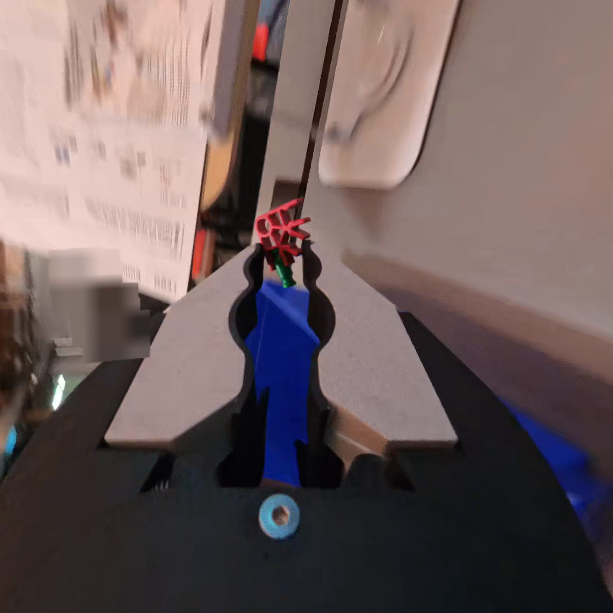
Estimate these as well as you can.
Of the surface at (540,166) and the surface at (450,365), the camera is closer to the surface at (450,365).
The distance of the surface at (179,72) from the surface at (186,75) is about 0.7 centimeters.
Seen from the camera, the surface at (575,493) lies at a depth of 15.8 centimeters.
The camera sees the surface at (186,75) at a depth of 23.4 centimeters.
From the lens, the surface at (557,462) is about 17.8 centimeters away.
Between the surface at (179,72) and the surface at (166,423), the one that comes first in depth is the surface at (166,423).
